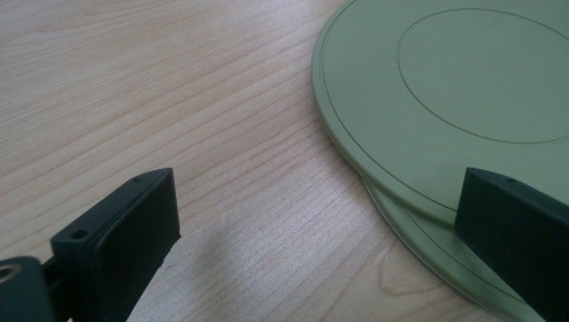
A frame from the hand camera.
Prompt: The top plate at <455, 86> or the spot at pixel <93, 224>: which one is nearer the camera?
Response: Pretty sure it's the spot at pixel <93, 224>.

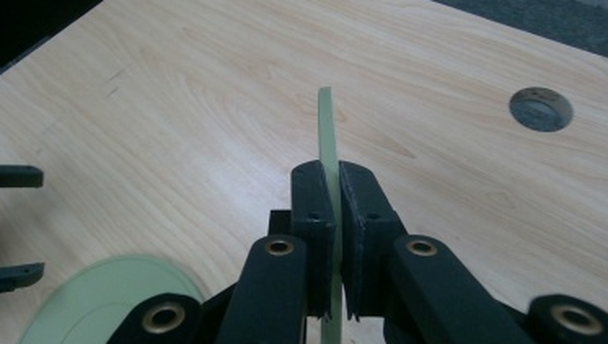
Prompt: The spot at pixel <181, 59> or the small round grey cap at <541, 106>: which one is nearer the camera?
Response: Pretty sure it's the small round grey cap at <541, 106>.

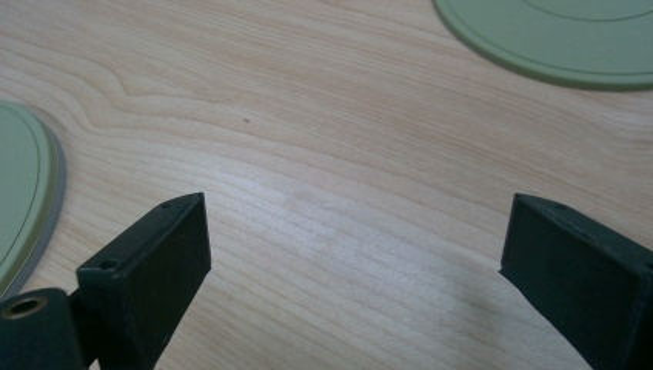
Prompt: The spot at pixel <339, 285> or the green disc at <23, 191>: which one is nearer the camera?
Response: Pretty sure it's the spot at pixel <339, 285>.

